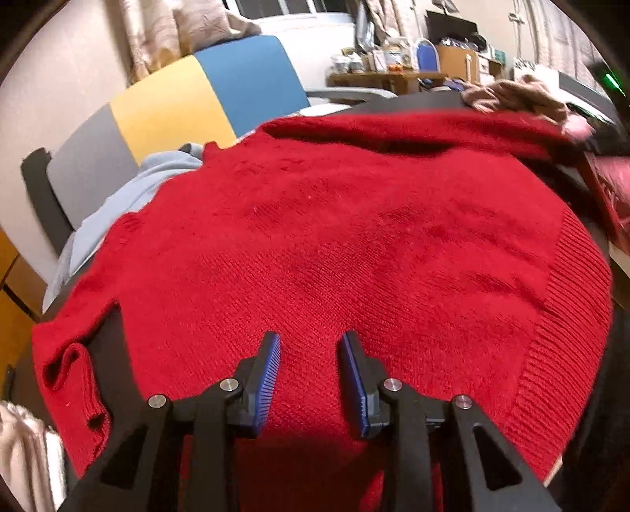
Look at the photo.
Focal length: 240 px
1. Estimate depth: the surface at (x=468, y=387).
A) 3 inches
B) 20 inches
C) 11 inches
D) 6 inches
A)
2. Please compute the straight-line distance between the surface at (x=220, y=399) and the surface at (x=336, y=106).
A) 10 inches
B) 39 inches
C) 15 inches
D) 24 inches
B)
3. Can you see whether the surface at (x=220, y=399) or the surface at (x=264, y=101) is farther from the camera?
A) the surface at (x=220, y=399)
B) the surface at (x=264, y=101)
B)
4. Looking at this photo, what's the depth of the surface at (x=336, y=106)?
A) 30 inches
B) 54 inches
A)
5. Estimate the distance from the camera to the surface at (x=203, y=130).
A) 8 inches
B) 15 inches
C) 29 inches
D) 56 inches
C)
